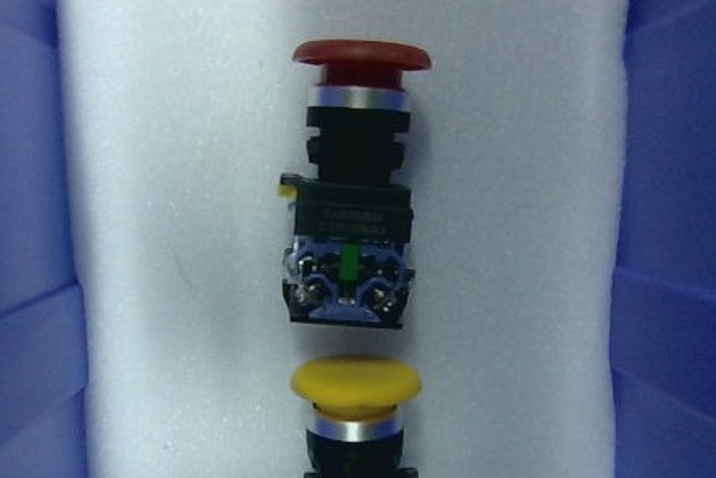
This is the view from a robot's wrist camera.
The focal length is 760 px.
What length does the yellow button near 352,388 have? 3.7 cm
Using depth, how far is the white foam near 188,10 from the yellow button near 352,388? 12.2 cm
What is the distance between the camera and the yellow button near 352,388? 21.8 cm
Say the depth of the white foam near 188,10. 22.8 cm
